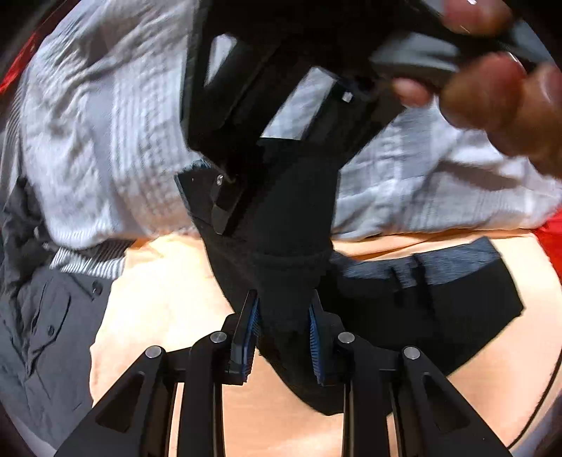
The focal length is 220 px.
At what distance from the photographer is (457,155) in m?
0.229

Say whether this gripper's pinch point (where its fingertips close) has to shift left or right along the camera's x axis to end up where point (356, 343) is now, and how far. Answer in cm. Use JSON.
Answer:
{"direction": "right", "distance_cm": 2.9}

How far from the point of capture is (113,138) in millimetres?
214

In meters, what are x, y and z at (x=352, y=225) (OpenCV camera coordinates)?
(0.105, -0.020, 0.313)

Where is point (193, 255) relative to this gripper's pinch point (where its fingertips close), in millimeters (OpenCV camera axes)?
(-137, -9, 182)

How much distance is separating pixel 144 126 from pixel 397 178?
35.4 centimetres

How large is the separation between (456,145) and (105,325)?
585 mm

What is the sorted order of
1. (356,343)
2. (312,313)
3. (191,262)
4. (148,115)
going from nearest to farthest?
(356,343) < (312,313) < (148,115) < (191,262)

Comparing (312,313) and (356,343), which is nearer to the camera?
(356,343)

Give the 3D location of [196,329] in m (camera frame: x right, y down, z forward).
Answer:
(-0.111, 0.118, 0.247)

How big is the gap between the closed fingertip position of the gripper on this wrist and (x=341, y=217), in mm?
192

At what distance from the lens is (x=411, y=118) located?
220 mm

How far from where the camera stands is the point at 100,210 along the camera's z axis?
0.858ft

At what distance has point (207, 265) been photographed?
30.3cm

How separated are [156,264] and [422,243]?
446 mm

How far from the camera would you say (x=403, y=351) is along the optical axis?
0.063 meters

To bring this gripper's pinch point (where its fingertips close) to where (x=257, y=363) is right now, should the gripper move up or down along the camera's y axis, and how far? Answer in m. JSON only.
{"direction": "down", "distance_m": 0.109}

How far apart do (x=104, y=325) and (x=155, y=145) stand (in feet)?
0.880

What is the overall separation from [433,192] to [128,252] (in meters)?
0.510

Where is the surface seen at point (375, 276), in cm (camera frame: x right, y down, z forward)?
(13.0, 5.4, 28.2)

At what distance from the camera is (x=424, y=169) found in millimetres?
253

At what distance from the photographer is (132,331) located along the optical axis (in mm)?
227

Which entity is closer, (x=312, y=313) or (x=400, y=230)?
(x=312, y=313)

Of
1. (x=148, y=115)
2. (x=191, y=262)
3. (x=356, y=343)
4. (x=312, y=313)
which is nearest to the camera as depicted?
(x=356, y=343)

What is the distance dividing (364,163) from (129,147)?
0.321 m

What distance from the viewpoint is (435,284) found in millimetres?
248

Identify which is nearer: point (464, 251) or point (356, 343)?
point (356, 343)
